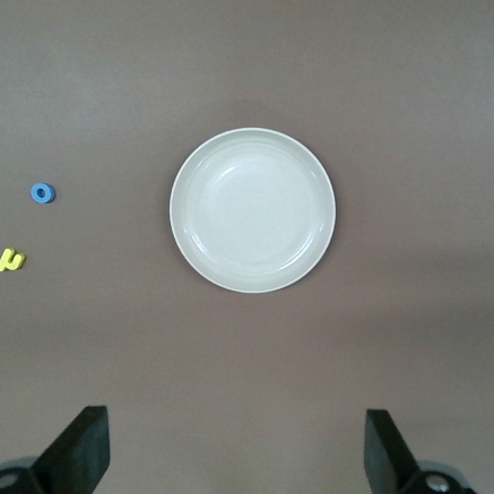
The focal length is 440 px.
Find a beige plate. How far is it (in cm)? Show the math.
Pixel: (253, 209)
Endpoints: (169, 210), (336, 210)
Span in the image = 336 − 169 = 167 px
Physical span ≈ 20.1 cm
Distance from the camera = focal length × physical span ÷ span in the image = 440 × 20.1 ÷ 167 = 53.0 cm
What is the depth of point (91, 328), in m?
0.587
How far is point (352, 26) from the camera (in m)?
0.501
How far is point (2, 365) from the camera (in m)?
0.601
